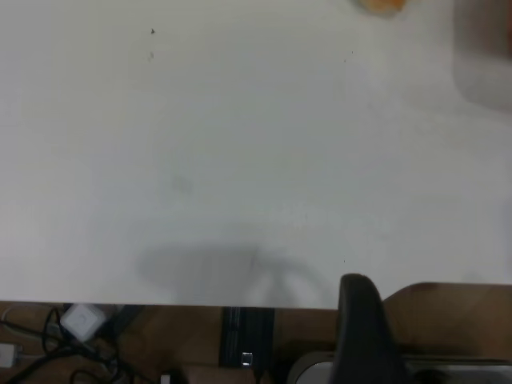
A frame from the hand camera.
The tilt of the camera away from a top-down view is 7°.
